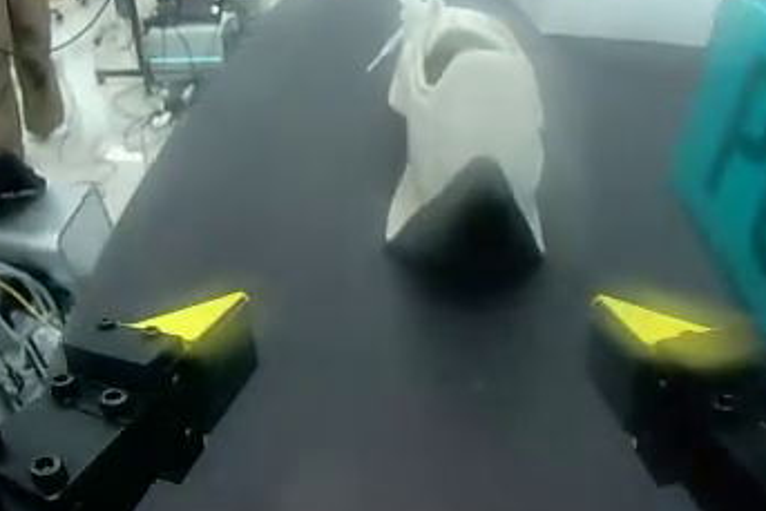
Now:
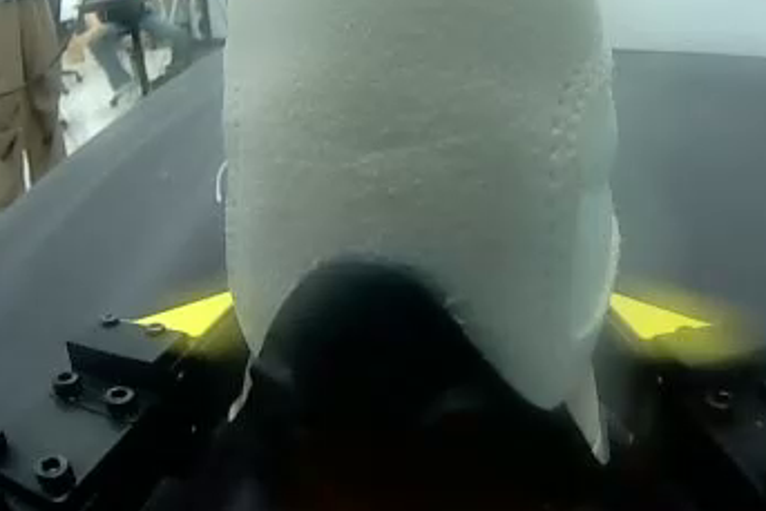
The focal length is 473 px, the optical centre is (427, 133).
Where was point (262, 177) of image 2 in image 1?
[433, 137]
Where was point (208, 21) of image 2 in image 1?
out of view
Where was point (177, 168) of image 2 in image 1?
[287, 119]
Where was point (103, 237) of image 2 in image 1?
[259, 164]
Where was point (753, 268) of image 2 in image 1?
[617, 188]
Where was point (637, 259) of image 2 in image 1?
[554, 177]
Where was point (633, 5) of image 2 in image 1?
[583, 4]
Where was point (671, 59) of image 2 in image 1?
[608, 46]
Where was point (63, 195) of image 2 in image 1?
[206, 139]
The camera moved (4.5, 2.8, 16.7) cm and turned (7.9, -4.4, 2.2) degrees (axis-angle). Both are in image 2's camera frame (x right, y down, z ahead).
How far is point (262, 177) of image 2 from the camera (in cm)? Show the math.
Same point in image 1: (433, 137)
Lens distortion: small
Corrected for the turn = (433, 137) rotated by (-7.9, 4.4, -2.2) degrees = (471, 202)
Parallax in x = 471 - 262 = 209 px
Pixels from centre = 471 - 427 = 44 px
Depth = (focal length * move right - pixels from centre * move ahead) / parallax = (473 * 4.5 - 44 * 16.7) / 209 = (2128.5 - 734.8) / 209 = 1393.7 / 209 = 6.7 cm
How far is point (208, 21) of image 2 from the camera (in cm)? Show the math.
Same point in image 1: out of view, so can't triangulate
Estimated depth: about 209.1 cm
